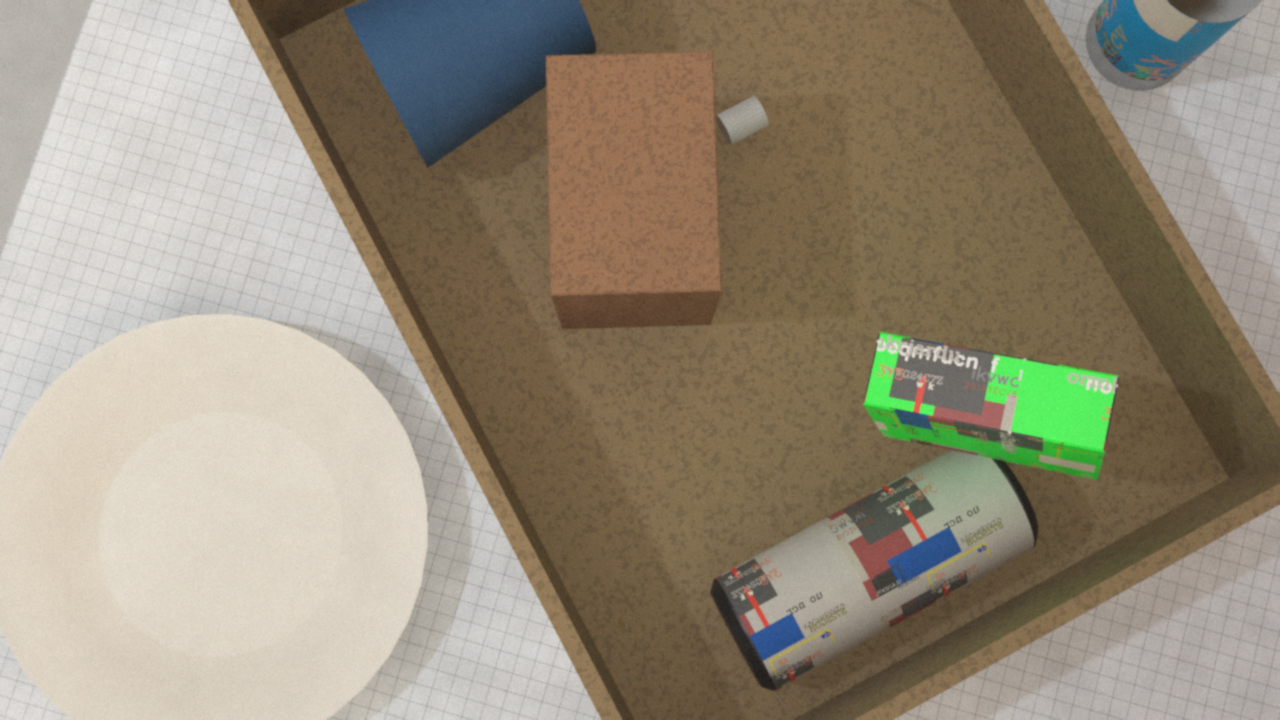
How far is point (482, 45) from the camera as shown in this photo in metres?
0.588

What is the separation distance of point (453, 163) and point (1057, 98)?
0.270 metres

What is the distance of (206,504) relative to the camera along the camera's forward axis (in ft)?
2.065

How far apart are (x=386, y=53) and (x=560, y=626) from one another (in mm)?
244

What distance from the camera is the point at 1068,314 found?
64.2cm

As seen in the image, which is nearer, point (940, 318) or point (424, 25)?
point (424, 25)

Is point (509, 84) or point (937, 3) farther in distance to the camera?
point (937, 3)

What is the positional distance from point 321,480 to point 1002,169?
1.123ft

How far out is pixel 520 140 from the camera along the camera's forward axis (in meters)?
0.653

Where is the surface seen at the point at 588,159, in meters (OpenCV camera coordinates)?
(-0.021, -0.080, 0.561)

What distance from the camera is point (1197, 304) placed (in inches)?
22.71

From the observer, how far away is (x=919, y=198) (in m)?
0.649

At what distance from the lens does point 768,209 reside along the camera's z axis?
2.128ft

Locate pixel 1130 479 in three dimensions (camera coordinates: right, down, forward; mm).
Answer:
(221, 54, 633)

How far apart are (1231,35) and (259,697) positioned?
53.8 cm

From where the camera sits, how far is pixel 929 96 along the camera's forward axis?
65.6 cm
